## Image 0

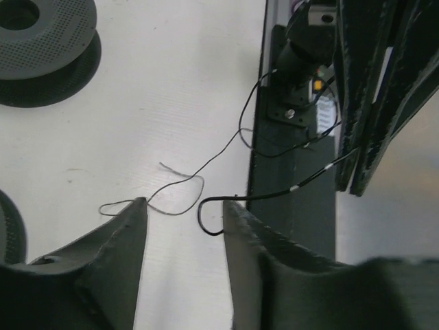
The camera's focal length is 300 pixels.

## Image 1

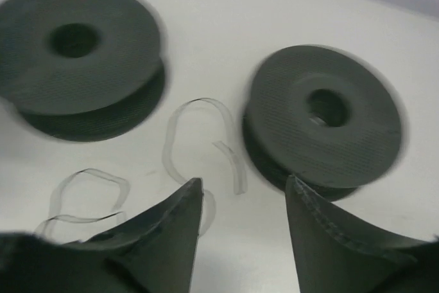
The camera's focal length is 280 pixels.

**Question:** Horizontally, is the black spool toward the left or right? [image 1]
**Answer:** right

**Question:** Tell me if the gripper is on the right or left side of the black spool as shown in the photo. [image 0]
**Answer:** right

